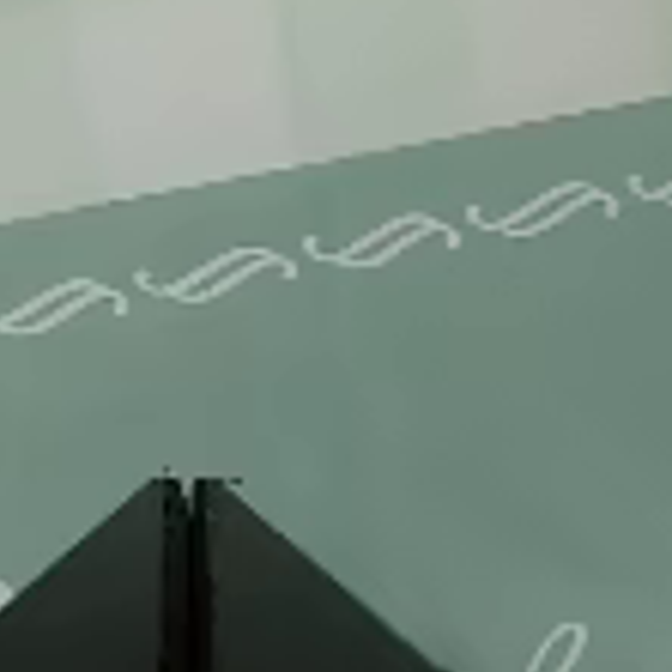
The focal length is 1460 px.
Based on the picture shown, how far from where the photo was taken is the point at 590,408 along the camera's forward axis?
0.318 m

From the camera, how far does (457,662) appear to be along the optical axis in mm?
322

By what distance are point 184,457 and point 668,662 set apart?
121 mm

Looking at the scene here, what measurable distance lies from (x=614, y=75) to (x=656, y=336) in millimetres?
56

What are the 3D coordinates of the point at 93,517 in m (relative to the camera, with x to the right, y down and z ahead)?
(-0.049, 0.037, 0.296)

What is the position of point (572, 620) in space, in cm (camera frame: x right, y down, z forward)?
(5.2, 6.3, 32.6)

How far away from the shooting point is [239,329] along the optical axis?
0.296 m

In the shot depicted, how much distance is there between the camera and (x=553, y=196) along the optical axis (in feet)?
1.005

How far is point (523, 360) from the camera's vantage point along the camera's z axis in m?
0.312

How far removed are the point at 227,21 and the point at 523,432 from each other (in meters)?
0.107

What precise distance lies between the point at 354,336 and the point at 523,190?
0.046m

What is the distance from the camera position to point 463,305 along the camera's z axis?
306mm

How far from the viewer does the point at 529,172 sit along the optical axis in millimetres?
304

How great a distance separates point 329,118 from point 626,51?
6.4 centimetres

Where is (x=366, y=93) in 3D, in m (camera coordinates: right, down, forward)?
(0.006, -0.049, 0.292)

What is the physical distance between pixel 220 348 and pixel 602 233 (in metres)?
0.084

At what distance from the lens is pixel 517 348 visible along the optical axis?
311 millimetres

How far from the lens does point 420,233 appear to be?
0.301 m
